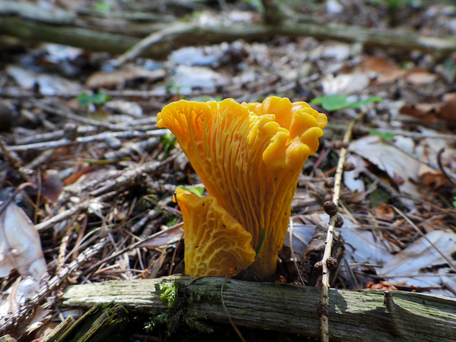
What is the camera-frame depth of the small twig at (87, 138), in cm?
28.9
